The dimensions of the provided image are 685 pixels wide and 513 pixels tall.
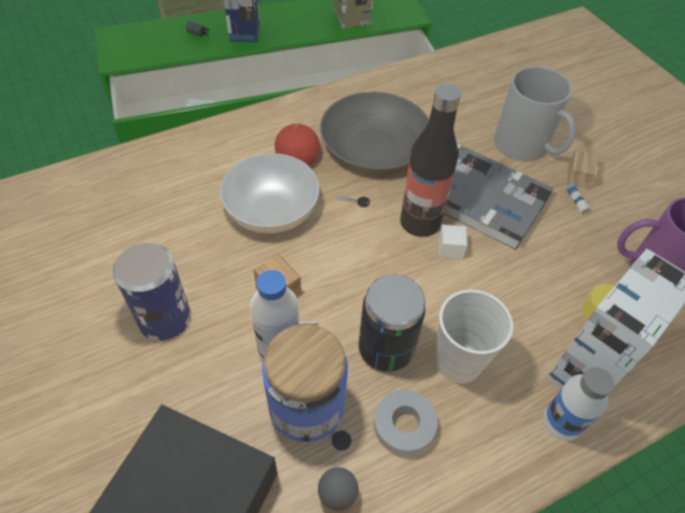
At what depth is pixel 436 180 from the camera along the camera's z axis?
2.475 feet

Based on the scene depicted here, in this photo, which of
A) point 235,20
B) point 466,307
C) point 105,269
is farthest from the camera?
point 235,20

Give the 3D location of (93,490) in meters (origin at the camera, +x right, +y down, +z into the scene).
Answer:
(-0.264, 0.249, 0.634)

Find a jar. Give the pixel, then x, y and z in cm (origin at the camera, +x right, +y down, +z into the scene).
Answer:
(391,322), at (5.2, 6.9, 63.2)

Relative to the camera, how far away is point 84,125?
228.3cm

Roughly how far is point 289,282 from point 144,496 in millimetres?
288

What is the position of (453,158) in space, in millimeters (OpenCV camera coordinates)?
(138, -121, 740)

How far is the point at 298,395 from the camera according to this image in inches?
22.60

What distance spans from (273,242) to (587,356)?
1.403ft

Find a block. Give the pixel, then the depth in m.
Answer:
(582, 169), 0.893 m

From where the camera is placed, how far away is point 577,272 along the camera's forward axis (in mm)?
821

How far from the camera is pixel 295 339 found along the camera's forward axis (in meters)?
0.609

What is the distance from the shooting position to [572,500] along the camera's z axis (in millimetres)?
1524

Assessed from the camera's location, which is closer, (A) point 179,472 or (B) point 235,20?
(A) point 179,472

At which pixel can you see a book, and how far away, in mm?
(494, 198), 869 mm

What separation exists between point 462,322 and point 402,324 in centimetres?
11.6

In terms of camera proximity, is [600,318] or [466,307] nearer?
[600,318]

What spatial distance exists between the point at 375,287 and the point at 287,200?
0.901 feet

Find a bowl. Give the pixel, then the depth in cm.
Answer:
(269, 193), 88.3 cm

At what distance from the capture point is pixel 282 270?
29.70 inches

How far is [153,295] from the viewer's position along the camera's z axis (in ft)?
2.151
